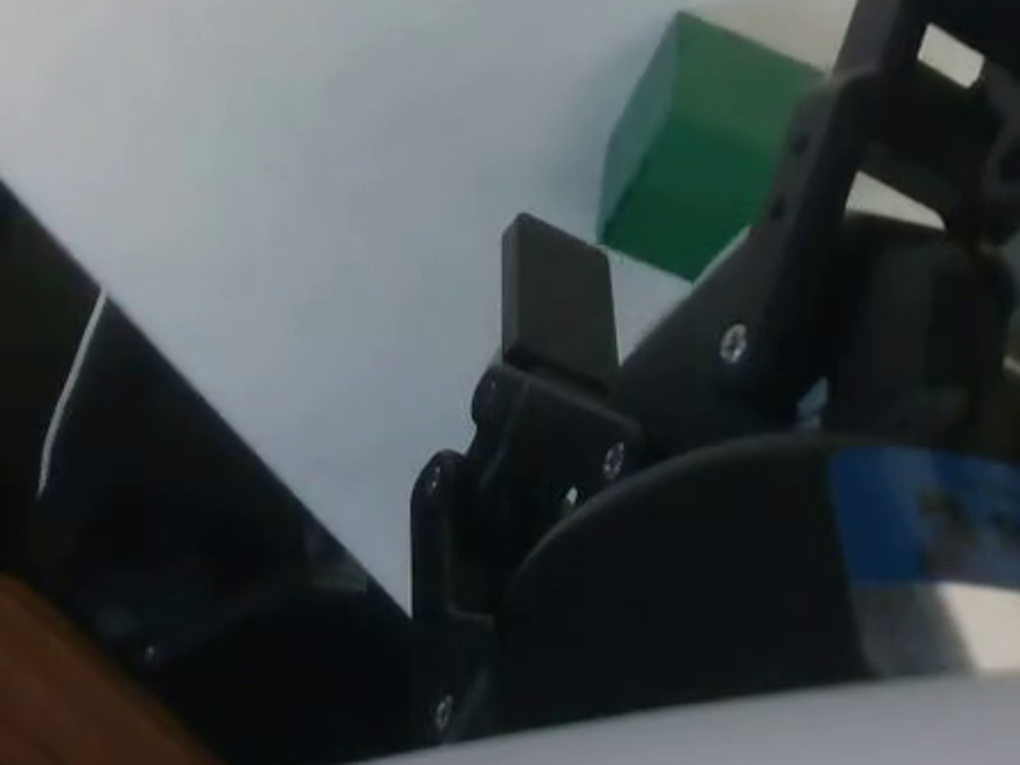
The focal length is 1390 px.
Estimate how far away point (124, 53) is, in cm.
41.5
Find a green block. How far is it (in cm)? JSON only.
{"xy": [707, 147], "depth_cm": 34.3}
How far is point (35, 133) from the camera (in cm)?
43.9
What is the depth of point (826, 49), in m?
0.379
